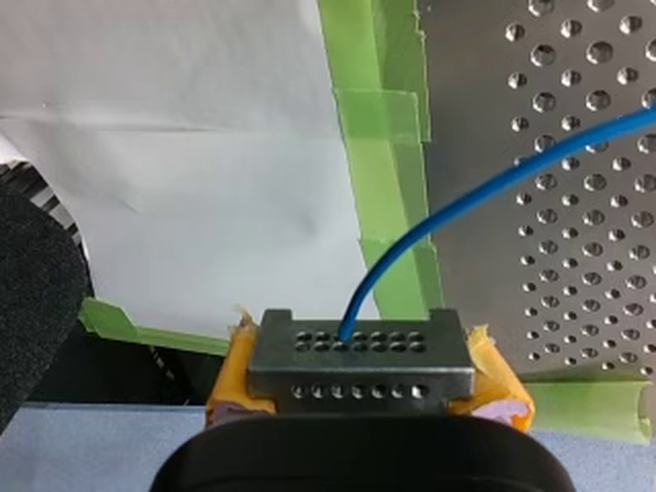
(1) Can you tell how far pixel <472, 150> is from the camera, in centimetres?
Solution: ~28.0 centimetres
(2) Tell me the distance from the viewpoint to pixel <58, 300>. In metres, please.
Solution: ~0.481 metres
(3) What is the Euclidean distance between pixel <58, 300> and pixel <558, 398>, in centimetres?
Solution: ~36.8 centimetres
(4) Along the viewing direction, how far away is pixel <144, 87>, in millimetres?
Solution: ~345 millimetres
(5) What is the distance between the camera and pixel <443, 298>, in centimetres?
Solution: ~35.9 centimetres
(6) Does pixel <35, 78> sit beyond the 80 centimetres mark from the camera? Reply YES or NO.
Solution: NO
